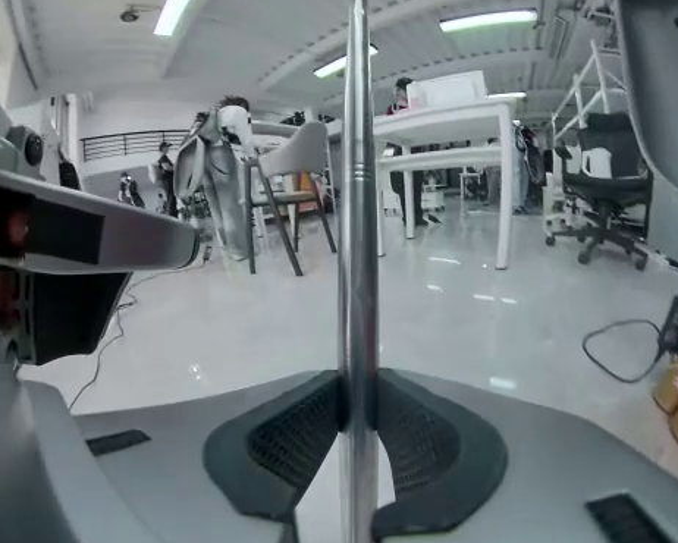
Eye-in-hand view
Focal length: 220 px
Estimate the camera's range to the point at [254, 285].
It's about 1.137 m away.
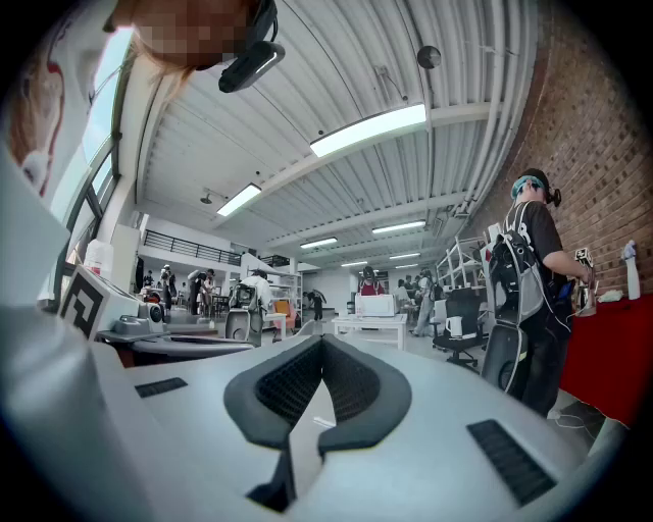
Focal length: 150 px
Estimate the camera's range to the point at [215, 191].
It's about 2.376 m away.
